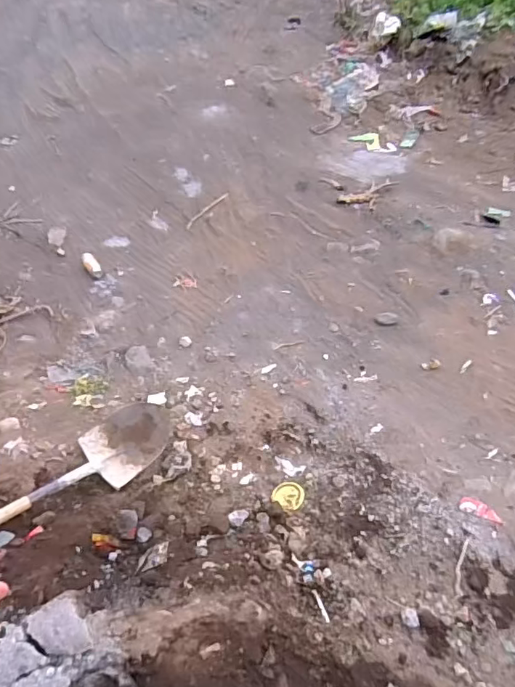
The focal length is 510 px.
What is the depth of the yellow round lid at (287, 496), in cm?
157.7
